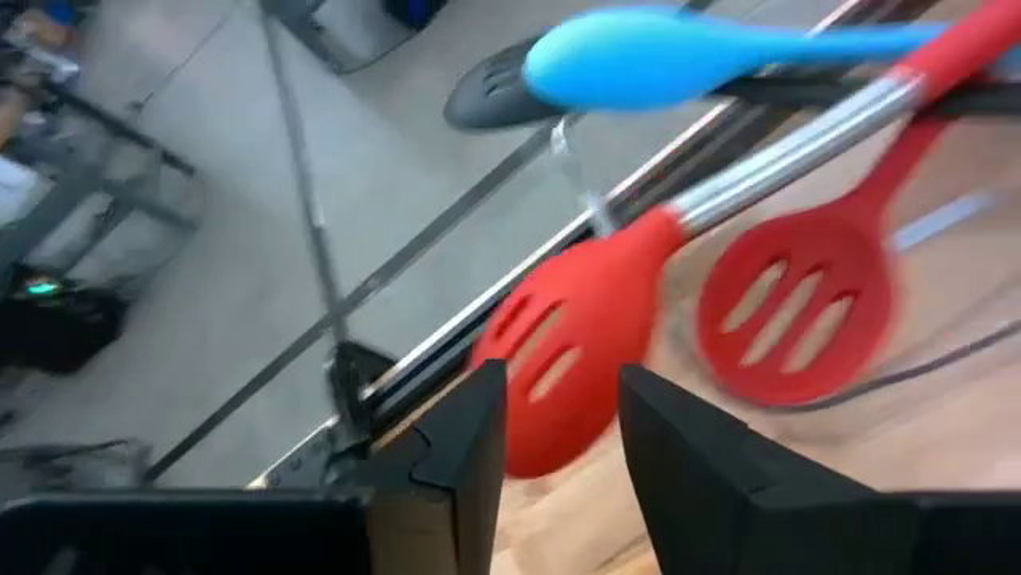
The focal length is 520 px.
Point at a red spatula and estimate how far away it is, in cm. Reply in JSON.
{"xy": [820, 241], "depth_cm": 18.4}
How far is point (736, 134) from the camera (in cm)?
29.6
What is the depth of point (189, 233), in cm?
261.9
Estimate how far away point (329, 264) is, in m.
1.899
